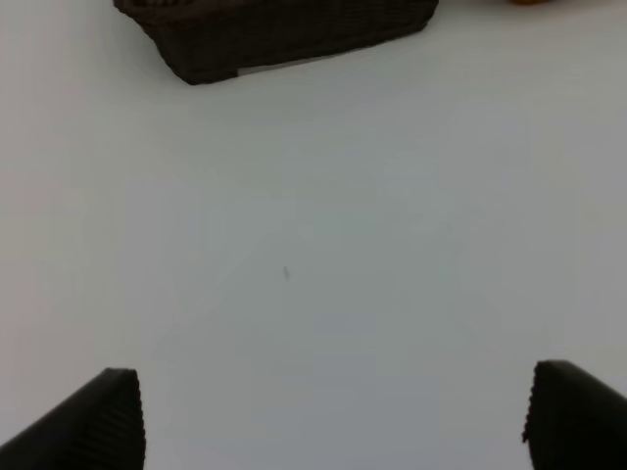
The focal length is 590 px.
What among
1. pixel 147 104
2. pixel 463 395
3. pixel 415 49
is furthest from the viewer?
pixel 415 49

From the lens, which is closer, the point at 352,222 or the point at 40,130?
the point at 352,222

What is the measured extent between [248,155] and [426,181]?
14.6cm

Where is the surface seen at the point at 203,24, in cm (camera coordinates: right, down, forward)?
(-8.3, -15.7, 45.4)

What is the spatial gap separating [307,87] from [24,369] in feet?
1.034

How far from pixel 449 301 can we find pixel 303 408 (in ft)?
0.420

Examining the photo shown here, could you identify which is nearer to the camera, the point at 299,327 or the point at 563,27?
the point at 299,327

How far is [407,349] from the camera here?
405mm

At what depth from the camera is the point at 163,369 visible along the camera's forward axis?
396 millimetres

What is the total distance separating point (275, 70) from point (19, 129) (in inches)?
8.77

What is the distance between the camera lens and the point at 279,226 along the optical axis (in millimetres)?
455

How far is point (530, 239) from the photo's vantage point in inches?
17.72

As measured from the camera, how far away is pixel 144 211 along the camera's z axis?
1.511 feet

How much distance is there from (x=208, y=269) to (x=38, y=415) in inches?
5.59

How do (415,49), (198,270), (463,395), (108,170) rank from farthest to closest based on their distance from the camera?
(415,49)
(108,170)
(198,270)
(463,395)

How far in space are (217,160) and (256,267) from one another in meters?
0.106

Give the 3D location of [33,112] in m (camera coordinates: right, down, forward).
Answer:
(-0.238, -0.102, 0.512)

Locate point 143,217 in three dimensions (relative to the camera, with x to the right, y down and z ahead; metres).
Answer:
(-0.130, -0.011, 0.458)

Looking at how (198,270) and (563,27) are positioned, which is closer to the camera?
(198,270)

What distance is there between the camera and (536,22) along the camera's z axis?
1.874ft

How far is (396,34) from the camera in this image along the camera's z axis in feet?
1.793

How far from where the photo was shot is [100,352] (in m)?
0.402

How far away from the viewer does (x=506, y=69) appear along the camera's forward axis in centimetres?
54.1
